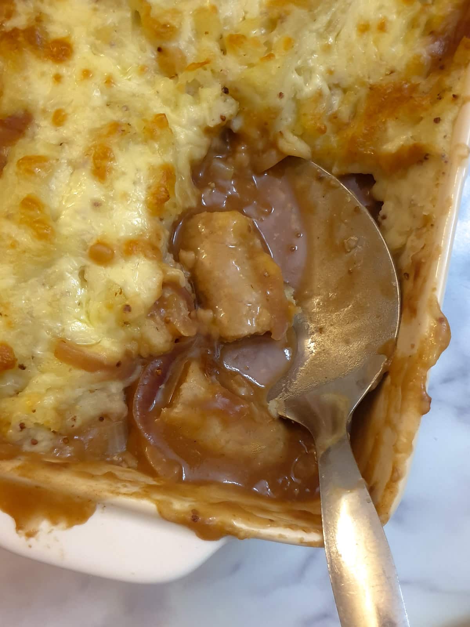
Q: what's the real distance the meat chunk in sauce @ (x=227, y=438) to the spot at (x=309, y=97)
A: ~10.9 centimetres
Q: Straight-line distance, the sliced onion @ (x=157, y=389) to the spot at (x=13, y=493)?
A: I get 5.1 centimetres.
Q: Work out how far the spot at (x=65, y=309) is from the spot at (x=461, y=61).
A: About 13.8 centimetres.
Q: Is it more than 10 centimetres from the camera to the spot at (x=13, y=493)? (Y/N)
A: Y
